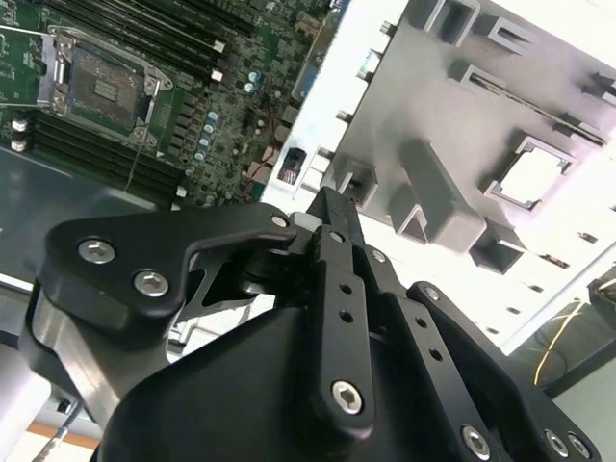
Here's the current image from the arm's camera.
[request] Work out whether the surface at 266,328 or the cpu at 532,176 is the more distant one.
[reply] the cpu at 532,176
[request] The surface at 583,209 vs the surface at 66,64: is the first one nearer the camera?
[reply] nope
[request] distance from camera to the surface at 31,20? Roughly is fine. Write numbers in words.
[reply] thirty centimetres
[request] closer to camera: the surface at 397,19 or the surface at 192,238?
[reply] the surface at 192,238
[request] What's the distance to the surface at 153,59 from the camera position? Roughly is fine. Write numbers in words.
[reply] thirty-one centimetres
